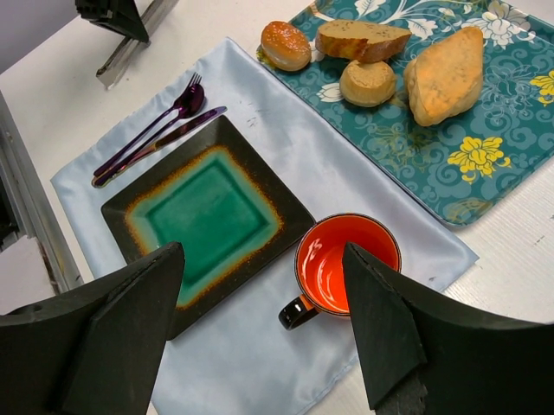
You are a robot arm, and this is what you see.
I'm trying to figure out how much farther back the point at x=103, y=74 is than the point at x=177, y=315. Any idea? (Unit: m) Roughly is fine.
Depth difference is 0.17 m.
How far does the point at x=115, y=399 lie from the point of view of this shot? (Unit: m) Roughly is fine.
The point at x=115, y=399 sits about 0.09 m away.
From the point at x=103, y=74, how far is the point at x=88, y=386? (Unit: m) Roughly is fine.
Around 0.60 m, point to point.
